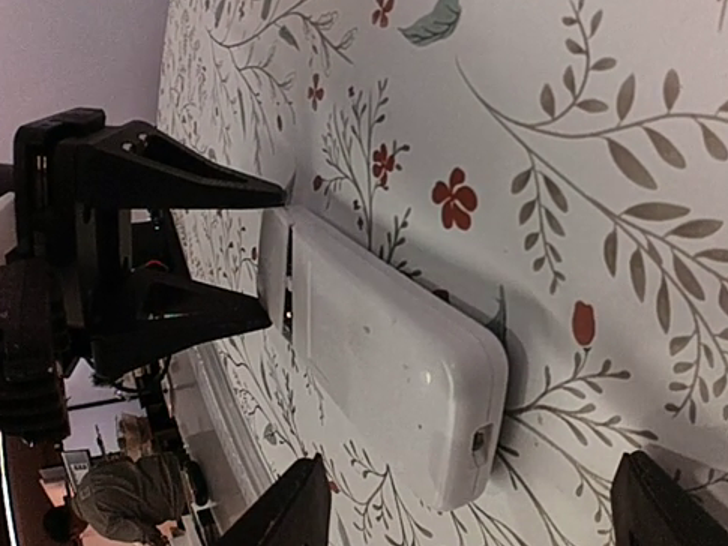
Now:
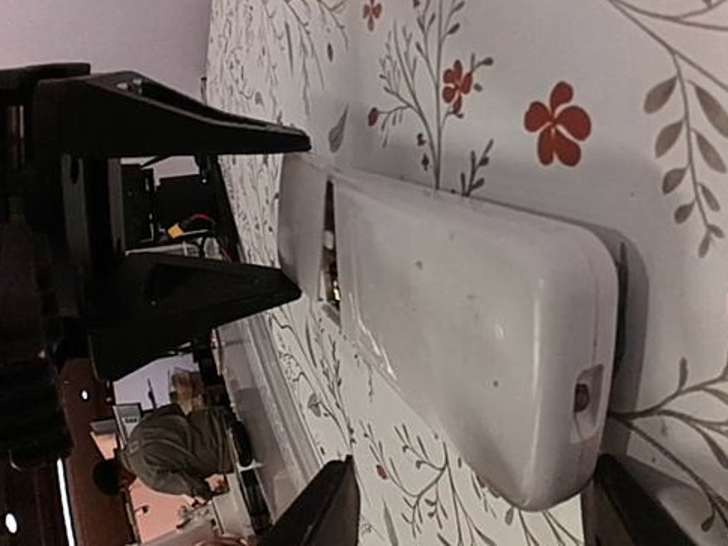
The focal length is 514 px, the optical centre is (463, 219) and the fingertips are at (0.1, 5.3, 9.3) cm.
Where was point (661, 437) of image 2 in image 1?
[539, 426]
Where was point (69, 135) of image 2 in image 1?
[83, 188]
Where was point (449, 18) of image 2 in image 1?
[377, 109]
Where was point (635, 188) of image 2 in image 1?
[507, 246]
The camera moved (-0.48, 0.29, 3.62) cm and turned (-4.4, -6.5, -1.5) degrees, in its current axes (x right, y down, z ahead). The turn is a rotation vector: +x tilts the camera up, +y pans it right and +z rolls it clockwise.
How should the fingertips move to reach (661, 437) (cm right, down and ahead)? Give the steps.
Same point in image 1: (539, 426)
Lens distortion: too large to triangulate
Depth ≈ 8.1 cm
Right of the camera ≈ 3.5 cm
Down from the camera ≈ 3.9 cm
From the fingertips = (right, down, depth) − fingertips = (3.5, 3.9, 8.1) − (0.1, 5.3, 9.3) = (3.4, -1.4, -1.2) cm
Between the fingers? maybe
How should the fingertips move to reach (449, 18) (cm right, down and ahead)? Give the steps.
Same point in image 1: (377, 109)
Lens distortion: too large to triangulate
Depth ≈ 12.1 cm
Right of the camera ≈ -0.3 cm
Down from the camera ≈ -5.0 cm
From the fingertips = (right, down, depth) − fingertips = (-0.3, -5.0, 12.1) − (0.1, 5.3, 9.3) = (-0.4, -10.3, 2.8) cm
Between the fingers? no
